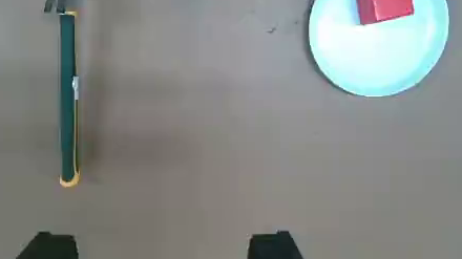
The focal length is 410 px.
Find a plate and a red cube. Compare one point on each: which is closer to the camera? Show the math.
Plate: at (378, 60), depth ≈ 55.0 cm
Red cube: at (384, 0), depth ≈ 49.4 cm
Comparison: 49.4 < 55.0
Closer: red cube
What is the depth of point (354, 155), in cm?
57.7
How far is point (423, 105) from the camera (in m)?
0.564
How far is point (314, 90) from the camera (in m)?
0.564
